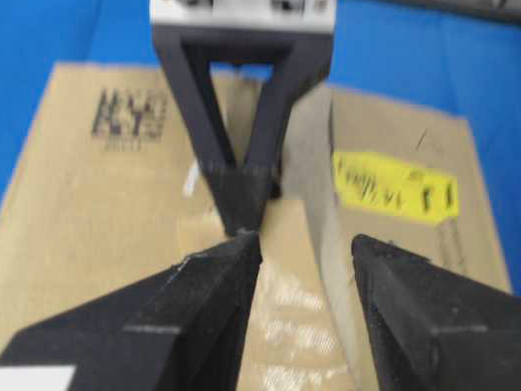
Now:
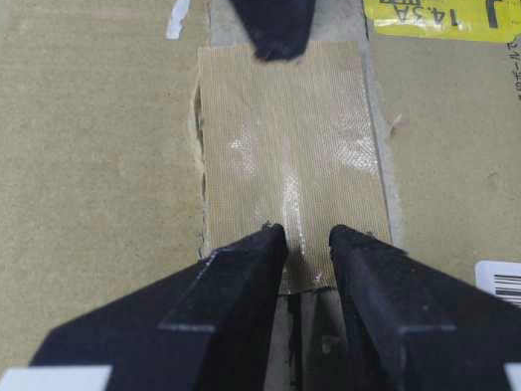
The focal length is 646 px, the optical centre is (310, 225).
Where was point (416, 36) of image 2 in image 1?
[371, 210]
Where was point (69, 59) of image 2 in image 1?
[105, 203]
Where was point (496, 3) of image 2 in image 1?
[429, 193]
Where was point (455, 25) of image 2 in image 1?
[399, 206]
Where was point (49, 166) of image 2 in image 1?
[82, 281]
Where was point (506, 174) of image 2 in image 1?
hidden
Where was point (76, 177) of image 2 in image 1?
[102, 291]
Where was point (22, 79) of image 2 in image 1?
[67, 214]
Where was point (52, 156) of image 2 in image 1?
[85, 274]
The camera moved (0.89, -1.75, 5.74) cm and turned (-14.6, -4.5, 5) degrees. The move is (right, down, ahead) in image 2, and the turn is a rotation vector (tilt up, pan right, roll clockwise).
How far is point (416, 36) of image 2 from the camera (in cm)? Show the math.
Same point in image 1: (371, 210)
Lens distortion: small
With the camera's turn undone = (371, 210) rotated by (14.6, 4.5, -5) degrees = (417, 32)
Shift in y = 32 - 36 = -4 px, too small to triangulate
Estimated depth ≈ 21.4 cm
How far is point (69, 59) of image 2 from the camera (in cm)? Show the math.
Same point in image 1: (105, 203)
Lens distortion: small
With the camera's turn undone = (105, 203) rotated by (14.6, 4.5, -5) degrees = (145, 52)
Shift in x = 145 - 69 = 76 px
Pixels from centre = 145 - 310 = -165 px
Depth = (focal length · move right - pixels from centre · move ahead) / shift = (646 · 0.89 - (-165) · 5.74) / 76 = (574.94 - (-947.1)) / 76 = 1522.04 / 76 = 20.0 cm
